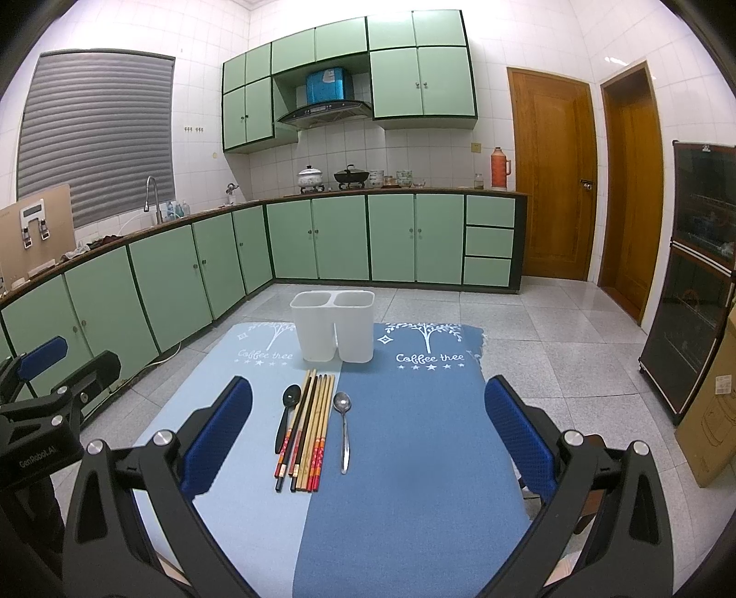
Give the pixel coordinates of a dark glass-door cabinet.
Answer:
[694, 276]

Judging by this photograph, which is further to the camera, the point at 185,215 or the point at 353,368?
the point at 185,215

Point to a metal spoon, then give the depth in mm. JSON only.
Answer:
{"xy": [343, 425], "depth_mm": 388}

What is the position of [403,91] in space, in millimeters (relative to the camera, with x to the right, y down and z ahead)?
(264, -1578, 1686)

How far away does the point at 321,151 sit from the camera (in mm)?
2450

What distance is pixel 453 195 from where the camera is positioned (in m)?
1.846

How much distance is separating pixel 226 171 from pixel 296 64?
1.255 m

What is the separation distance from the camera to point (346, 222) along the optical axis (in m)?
2.153

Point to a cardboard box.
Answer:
[712,414]

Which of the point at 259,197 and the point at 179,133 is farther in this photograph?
the point at 259,197

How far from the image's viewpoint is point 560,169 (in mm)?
1931

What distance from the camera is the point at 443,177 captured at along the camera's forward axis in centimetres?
227.9

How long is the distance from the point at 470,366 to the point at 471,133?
7.673ft

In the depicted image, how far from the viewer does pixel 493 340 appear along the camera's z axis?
1475 millimetres

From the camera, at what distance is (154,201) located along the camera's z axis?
63.44 inches

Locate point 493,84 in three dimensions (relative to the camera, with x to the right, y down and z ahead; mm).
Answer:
(1120, -1930, 1780)

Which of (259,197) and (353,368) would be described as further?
(259,197)

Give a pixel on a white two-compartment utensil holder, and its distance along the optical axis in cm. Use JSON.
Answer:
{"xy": [332, 333], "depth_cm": 52.7}

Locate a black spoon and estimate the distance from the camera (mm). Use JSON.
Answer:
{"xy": [286, 414], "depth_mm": 400}

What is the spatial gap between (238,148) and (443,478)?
2916 millimetres

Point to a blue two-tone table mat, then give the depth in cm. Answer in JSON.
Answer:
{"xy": [414, 436], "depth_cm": 36.1}

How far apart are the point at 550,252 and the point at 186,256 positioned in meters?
2.991

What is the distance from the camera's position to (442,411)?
40.2cm
